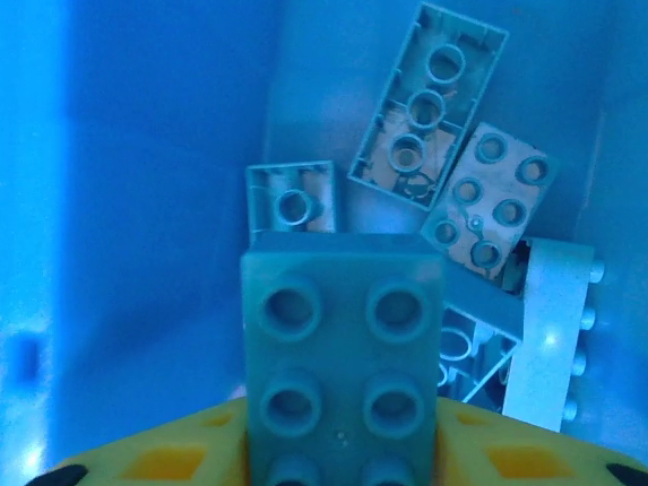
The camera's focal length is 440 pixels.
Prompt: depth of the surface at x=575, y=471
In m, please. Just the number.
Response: 0.059

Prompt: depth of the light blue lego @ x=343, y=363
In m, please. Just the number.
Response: 0.072

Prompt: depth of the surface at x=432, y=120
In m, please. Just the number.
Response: 0.158

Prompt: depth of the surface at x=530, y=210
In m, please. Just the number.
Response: 0.147

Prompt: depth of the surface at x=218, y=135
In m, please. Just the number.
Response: 0.137

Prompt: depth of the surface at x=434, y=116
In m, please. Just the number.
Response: 0.159

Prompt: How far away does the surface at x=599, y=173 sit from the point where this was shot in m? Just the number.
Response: 0.160

